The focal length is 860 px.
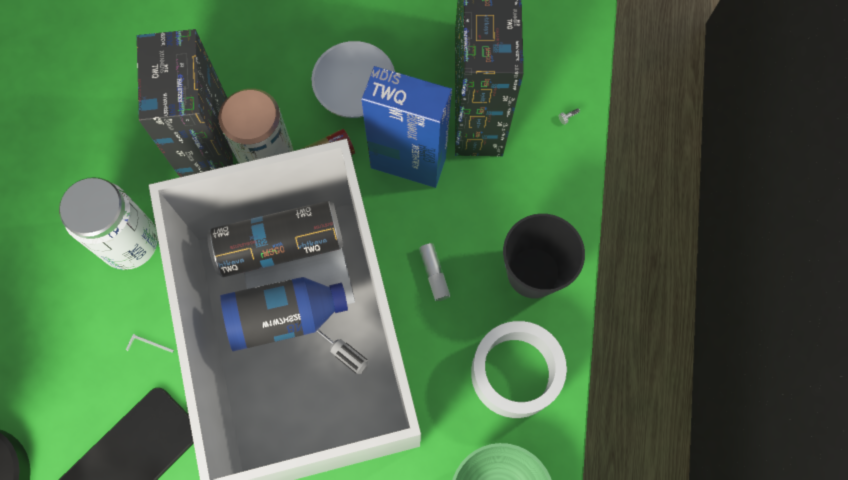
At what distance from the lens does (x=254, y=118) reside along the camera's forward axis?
922 millimetres

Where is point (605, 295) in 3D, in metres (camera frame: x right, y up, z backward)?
(0.354, -0.108, -1.676)

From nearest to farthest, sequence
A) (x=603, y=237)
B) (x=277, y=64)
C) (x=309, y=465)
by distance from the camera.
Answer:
(x=309, y=465)
(x=277, y=64)
(x=603, y=237)

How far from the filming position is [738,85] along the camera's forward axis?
62.05 inches

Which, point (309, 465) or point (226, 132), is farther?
point (226, 132)

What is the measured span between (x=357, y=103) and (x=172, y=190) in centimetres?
28.9

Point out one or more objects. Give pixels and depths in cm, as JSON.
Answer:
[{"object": "cup", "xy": [542, 255], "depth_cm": 100.3}, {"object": "can", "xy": [274, 239], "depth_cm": 87.7}]

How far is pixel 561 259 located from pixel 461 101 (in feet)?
0.72

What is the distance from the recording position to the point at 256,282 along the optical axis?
0.91m

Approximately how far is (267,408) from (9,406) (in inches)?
11.24

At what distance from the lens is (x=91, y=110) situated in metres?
1.06

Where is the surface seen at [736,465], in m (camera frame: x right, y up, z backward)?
(0.490, -0.354, -1.347)

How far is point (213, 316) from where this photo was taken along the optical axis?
3.212 ft

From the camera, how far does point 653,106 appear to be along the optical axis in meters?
1.80

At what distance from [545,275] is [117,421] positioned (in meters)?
0.51

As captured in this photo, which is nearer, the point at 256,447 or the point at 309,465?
the point at 309,465

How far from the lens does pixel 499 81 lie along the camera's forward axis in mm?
858

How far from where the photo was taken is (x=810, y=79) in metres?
1.25
